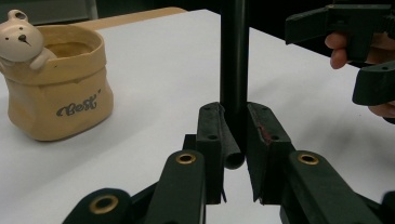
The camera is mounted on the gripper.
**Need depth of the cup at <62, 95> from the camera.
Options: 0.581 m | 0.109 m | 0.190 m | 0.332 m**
0.190 m

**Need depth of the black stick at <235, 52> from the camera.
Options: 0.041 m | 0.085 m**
0.085 m

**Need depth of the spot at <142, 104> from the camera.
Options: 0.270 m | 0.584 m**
0.270 m

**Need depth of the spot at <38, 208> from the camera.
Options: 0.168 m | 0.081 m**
0.168 m

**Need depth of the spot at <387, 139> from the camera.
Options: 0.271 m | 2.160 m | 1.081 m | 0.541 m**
0.271 m

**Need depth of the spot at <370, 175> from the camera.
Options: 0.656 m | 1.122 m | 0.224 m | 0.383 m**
0.224 m

